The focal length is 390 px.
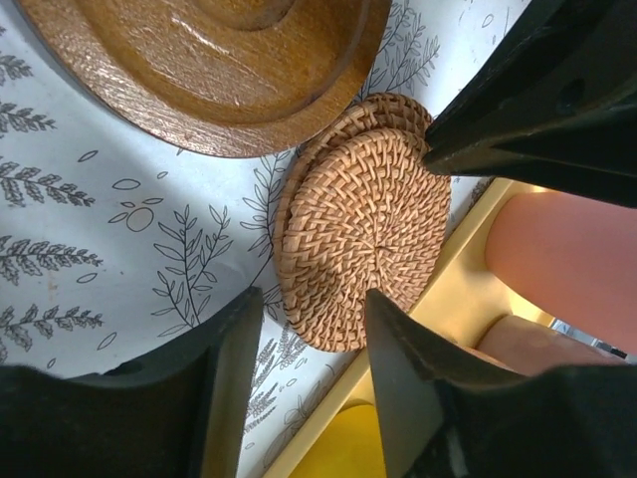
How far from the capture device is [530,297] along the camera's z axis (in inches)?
9.71

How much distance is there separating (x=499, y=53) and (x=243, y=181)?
3.58 inches

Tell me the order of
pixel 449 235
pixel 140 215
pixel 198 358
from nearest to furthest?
pixel 198 358
pixel 140 215
pixel 449 235

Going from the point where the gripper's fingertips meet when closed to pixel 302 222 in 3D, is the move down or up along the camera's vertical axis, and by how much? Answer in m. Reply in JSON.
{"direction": "up", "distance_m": 0.026}

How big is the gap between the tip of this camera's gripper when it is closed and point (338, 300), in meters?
0.016

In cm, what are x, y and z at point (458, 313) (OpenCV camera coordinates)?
(9.4, 4.7, 26.4)

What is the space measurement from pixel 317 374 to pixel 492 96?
143 millimetres

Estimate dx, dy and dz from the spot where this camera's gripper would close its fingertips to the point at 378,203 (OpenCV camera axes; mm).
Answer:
(27, -35, 7)

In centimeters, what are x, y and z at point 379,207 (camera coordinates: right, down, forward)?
(2.4, -1.5, 15.7)

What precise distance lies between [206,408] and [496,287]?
26.5 cm

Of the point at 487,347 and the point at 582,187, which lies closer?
the point at 582,187

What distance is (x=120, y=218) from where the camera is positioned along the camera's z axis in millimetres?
110

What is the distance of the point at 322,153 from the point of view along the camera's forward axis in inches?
5.45

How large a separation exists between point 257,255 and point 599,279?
0.183m

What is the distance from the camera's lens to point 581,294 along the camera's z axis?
212 mm

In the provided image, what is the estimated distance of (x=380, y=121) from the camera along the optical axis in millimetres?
151

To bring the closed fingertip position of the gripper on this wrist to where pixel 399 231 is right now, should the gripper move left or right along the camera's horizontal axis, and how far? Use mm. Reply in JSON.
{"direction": "right", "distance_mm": 38}

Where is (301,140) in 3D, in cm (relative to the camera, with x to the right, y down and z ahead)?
(-0.6, -3.3, 12.5)

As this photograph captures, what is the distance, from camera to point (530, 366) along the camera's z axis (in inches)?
10.39

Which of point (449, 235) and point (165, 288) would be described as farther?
point (449, 235)

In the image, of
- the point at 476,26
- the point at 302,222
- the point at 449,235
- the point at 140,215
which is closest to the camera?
the point at 140,215

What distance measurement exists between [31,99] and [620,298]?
0.835 feet

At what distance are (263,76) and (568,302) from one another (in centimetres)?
20.9

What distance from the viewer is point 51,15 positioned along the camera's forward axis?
0.079 meters

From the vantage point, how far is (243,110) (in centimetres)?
11.2

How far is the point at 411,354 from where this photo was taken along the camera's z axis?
8.3 centimetres

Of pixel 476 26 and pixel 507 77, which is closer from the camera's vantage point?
pixel 507 77
